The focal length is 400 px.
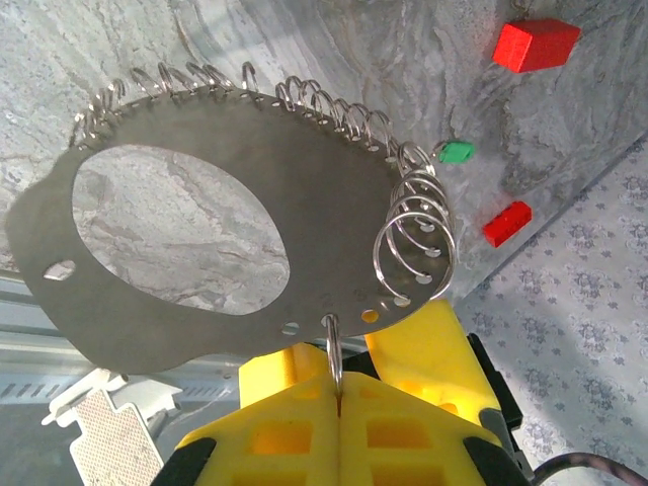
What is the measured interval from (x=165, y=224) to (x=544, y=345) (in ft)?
2.139

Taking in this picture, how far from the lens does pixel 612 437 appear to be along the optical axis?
587 millimetres

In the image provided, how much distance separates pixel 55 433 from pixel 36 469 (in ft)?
0.155

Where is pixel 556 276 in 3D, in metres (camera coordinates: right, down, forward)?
(0.401, 0.059, 0.696)

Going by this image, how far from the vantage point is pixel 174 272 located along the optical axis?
12.50 inches

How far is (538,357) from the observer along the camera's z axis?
2.210 feet

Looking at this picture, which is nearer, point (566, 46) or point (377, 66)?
point (377, 66)

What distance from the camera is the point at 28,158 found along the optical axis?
0.692 feet

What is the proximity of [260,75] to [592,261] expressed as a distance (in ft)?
2.187

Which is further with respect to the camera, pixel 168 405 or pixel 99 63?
pixel 168 405

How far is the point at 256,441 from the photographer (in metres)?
0.069

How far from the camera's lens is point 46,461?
394 millimetres

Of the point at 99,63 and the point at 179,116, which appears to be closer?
the point at 99,63

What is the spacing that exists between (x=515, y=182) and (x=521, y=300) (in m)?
0.302

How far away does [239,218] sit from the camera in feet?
1.027

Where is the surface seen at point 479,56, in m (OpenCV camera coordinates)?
(0.124, -0.154, 0.324)

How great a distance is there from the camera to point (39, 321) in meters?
0.285

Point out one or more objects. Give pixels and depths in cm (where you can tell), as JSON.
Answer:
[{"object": "keyring", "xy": [414, 216]}, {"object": "green key", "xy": [457, 153], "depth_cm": 39.2}]
